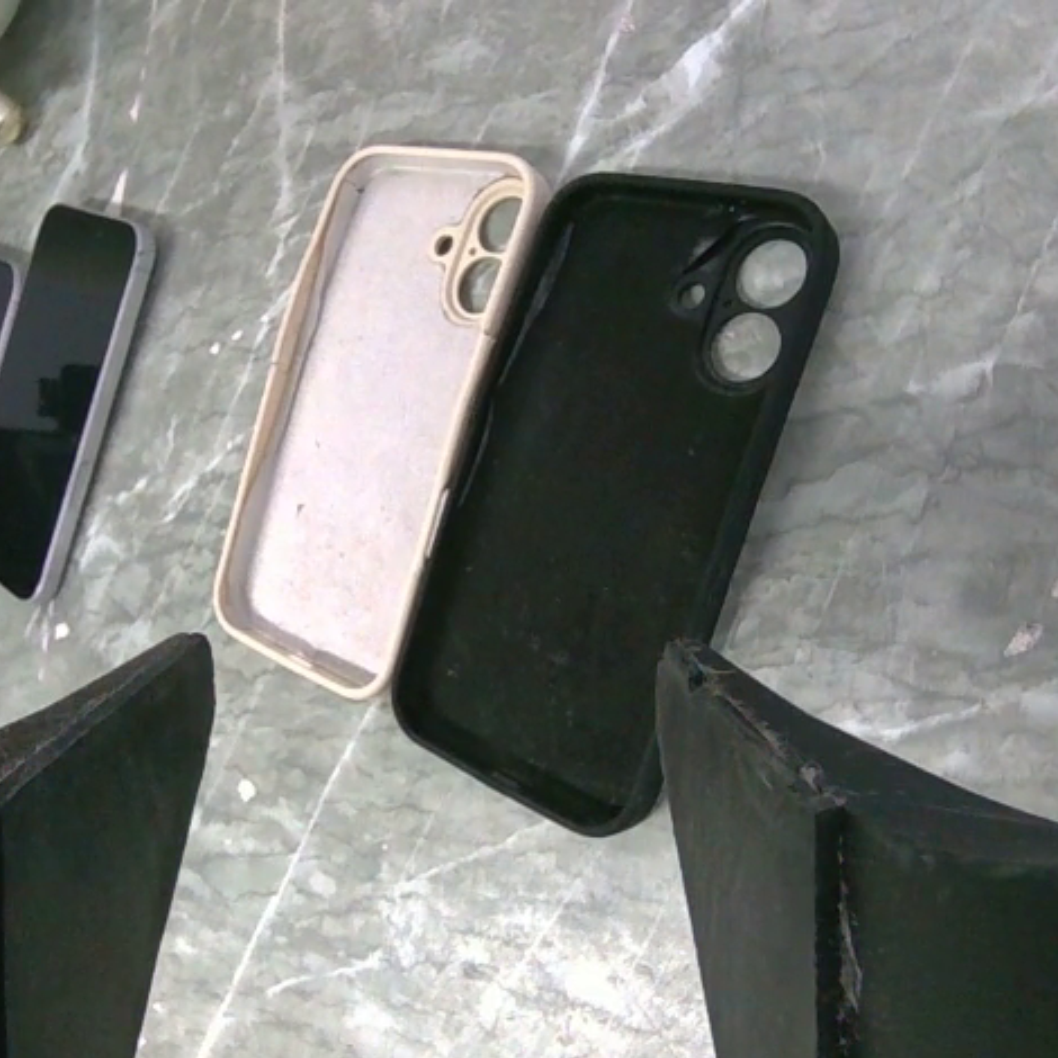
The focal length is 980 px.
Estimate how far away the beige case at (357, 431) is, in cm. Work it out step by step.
Real span ≈ 15.5 cm
Edges: (282, 664), (450, 150)
Span in the image = √((450 - 282)² + (664 - 150)²) = 541 px
Distance from the camera = focal length · real span / span in the image = 980 · 15.5 / 541 = 28.1 cm
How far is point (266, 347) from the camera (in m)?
0.32
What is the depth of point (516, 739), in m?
0.24
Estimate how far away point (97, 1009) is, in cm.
10.4
